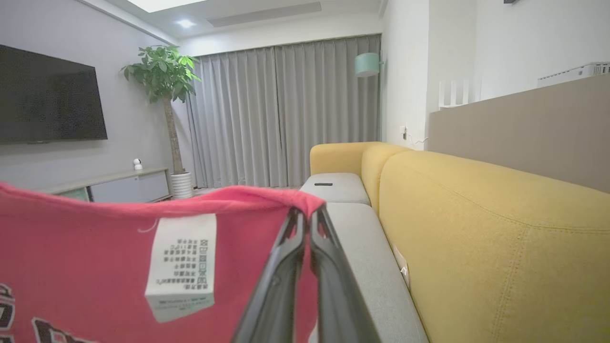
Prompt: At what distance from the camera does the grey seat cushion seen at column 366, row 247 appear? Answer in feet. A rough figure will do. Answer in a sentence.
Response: The grey seat cushion seen at column 366, row 247 sits about 3 feet away.

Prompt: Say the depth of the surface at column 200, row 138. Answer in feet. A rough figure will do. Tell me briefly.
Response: 13 feet.

